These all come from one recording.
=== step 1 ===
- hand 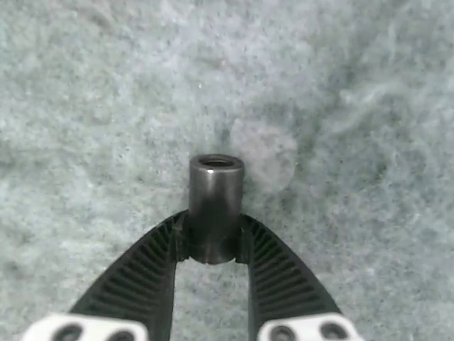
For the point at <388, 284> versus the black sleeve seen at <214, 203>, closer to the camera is the black sleeve seen at <214, 203>.
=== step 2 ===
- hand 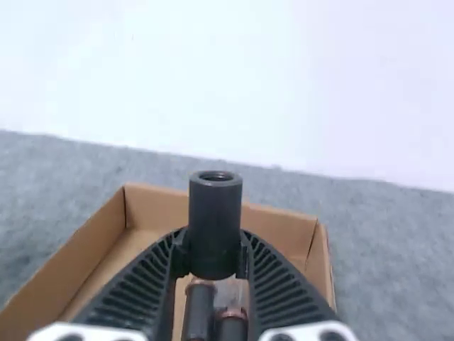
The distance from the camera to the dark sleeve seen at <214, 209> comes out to 11cm.
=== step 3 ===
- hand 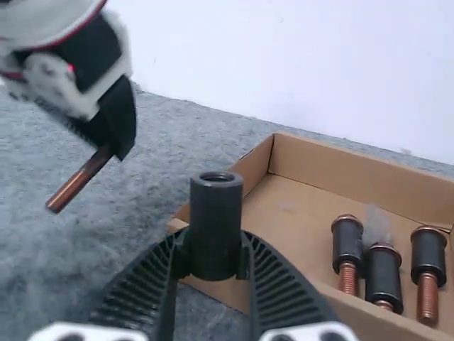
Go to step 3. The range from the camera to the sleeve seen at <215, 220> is 11cm.
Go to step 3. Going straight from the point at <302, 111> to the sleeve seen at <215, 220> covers 34cm.
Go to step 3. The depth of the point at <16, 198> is 23cm.
